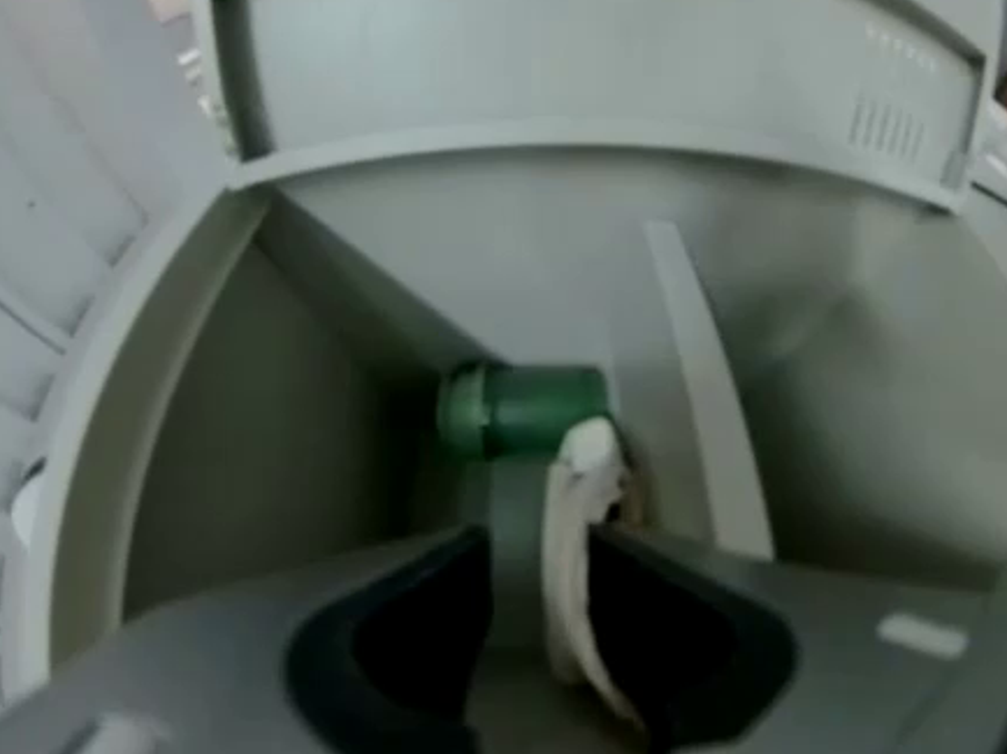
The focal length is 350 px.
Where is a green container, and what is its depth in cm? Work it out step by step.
Location: (518, 407)
Edges: (523, 365), (523, 458)
Size in pixels = 458 - 365 = 93 px
Real size ~ 8.2 cm
Depth = focal length * real size / size in pixels = 350 * 8.2 / 93 = 30.9 cm
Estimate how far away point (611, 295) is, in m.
0.247
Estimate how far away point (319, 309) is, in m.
0.212
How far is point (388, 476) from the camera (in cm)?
31.4
